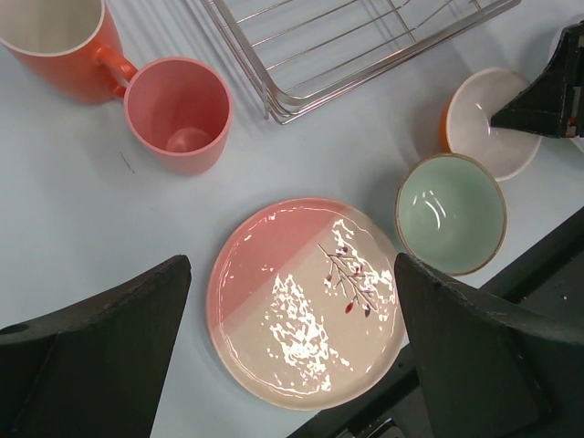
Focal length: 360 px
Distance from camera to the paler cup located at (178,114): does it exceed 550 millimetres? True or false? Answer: false
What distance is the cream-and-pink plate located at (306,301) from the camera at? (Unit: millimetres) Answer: 358 millimetres
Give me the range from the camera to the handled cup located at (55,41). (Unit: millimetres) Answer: 314 millimetres
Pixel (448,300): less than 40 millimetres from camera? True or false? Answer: false
